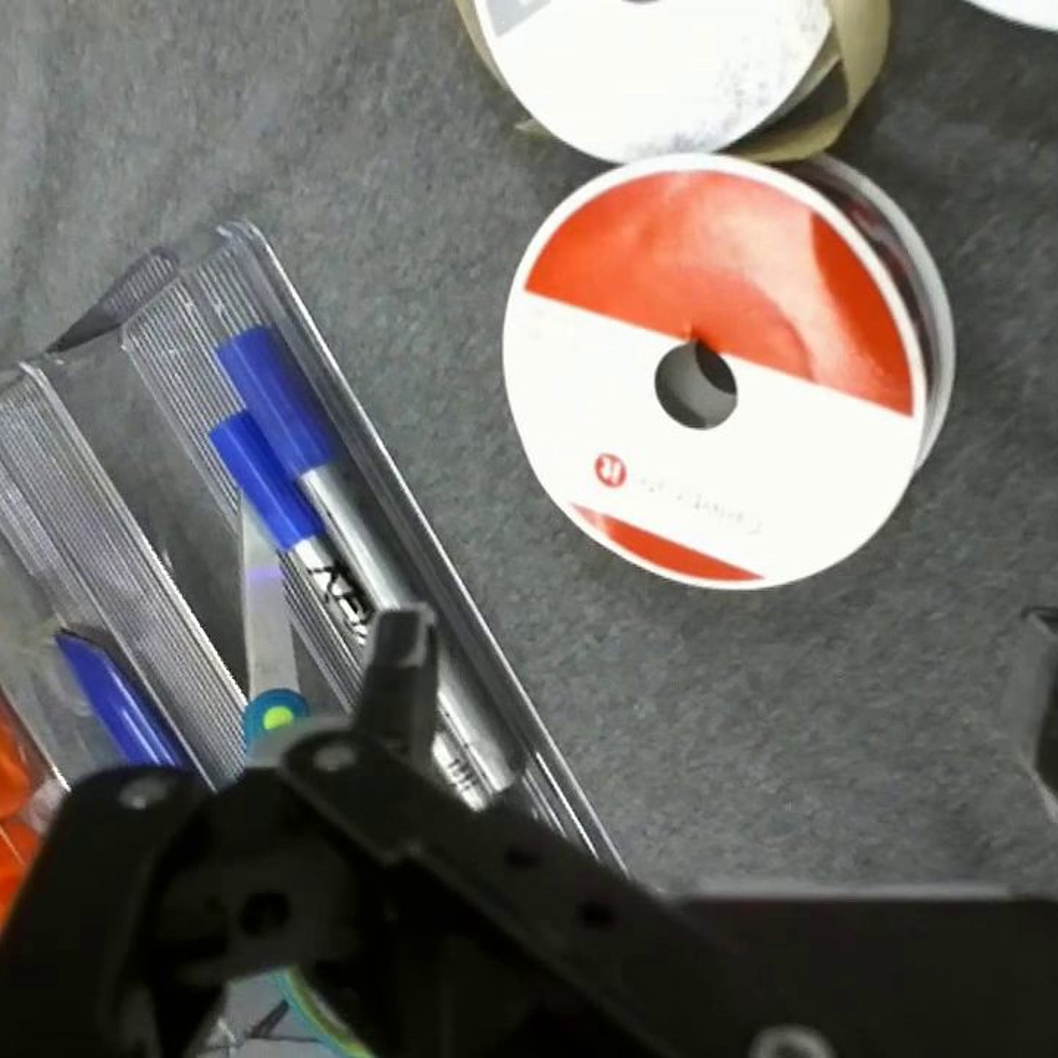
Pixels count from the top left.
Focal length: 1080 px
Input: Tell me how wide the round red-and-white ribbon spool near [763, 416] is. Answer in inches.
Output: 4.1 in
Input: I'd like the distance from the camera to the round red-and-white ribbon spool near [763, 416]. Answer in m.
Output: 0.235 m
